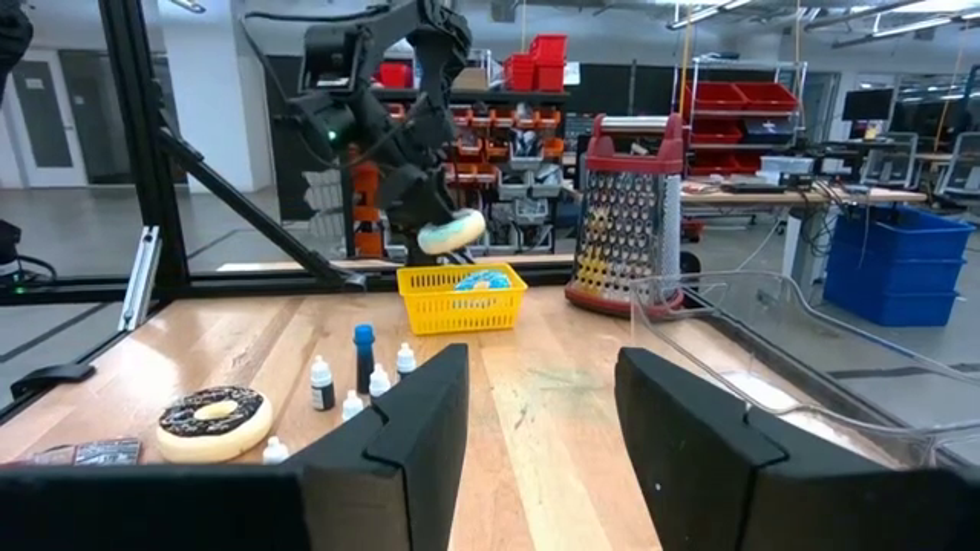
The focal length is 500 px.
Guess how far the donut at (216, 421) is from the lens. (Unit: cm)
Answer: 37.4
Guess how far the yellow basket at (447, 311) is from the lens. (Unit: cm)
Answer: 59.8
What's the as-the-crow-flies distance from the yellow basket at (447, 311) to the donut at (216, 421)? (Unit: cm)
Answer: 28.2
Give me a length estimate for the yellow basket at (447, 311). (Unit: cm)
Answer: 14.2
